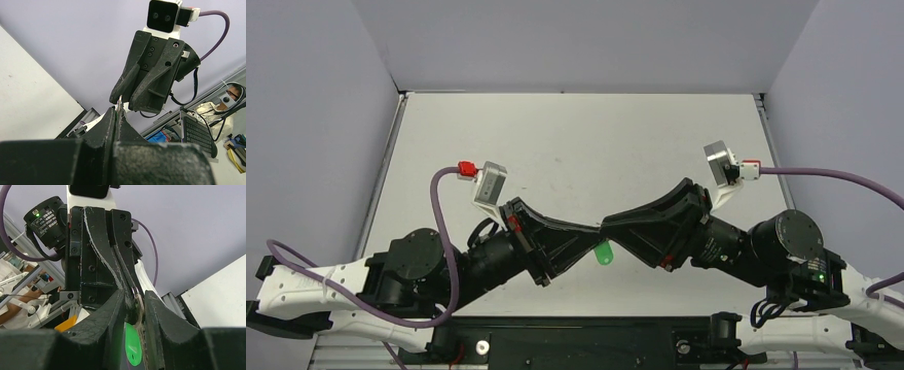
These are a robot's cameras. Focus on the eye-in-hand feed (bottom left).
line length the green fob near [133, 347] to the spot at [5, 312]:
61.8 in.
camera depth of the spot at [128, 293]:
6.5 in.
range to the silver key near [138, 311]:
6.1 in.
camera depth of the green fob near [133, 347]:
6.6 in.
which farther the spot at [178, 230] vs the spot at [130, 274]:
The spot at [178, 230].
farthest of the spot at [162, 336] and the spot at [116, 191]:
The spot at [116, 191].
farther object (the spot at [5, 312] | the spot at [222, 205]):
The spot at [5, 312].
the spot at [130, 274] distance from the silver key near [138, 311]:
1.5 in.
